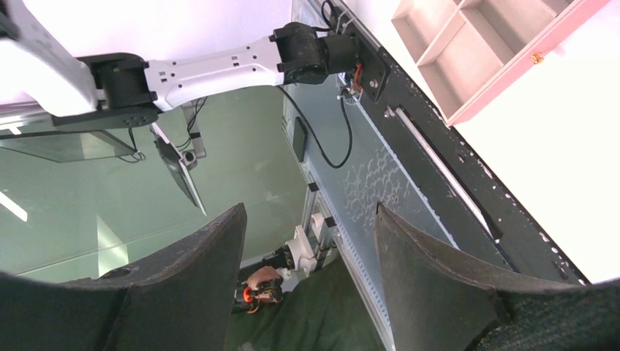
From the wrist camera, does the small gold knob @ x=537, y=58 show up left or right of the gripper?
The answer is right.
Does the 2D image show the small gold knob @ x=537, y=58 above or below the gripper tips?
In the 2D image, the small gold knob @ x=537, y=58 is above the gripper tips.
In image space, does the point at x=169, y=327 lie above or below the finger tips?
In the photo, the point at x=169, y=327 is below the finger tips.
